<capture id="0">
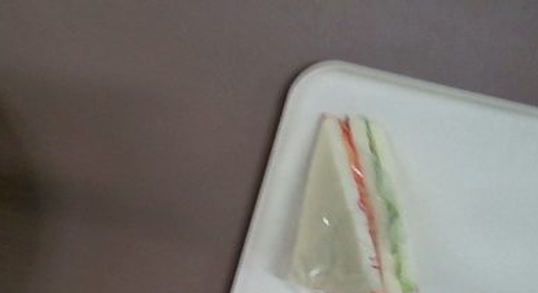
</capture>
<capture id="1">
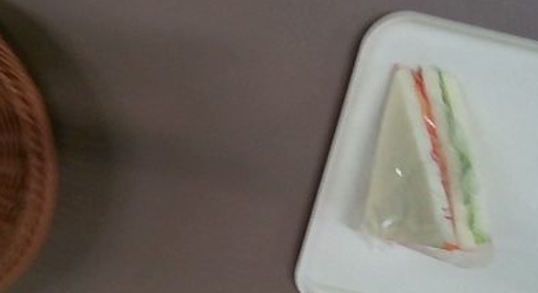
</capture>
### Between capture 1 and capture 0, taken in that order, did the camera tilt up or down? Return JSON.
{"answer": "up"}

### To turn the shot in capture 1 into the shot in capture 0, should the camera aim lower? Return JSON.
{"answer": "no"}

